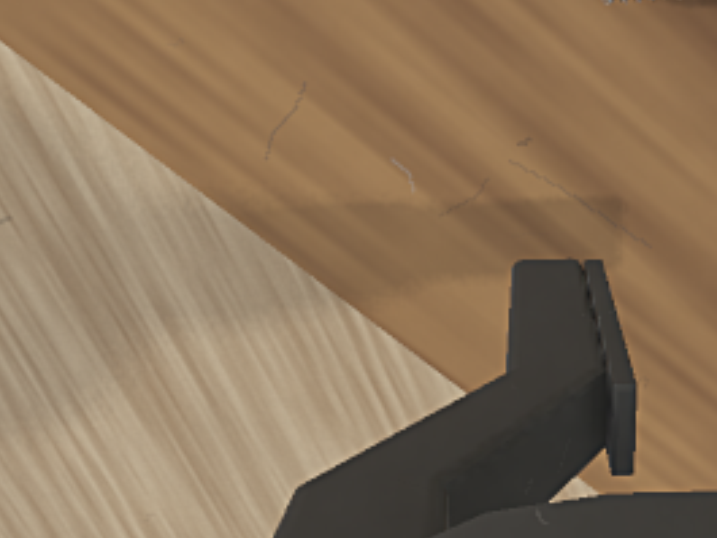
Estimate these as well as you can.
Is it more than 400 mm from the camera to the spot at 136,74? Return a boolean.
False
Is it more than 90 mm from the camera to the spot at 637,60? Return a boolean.
True
Is it more than 100 mm from the camera to the spot at 60,47? Return a boolean.
True
Is it more than 300 mm from the camera to the spot at 453,220? Return a boolean.
False
Is it more than 85 mm from the camera to the spot at 474,279? Return a boolean.
True
Is it more than 400 mm from the camera to the spot at 447,33? Return a boolean.
False
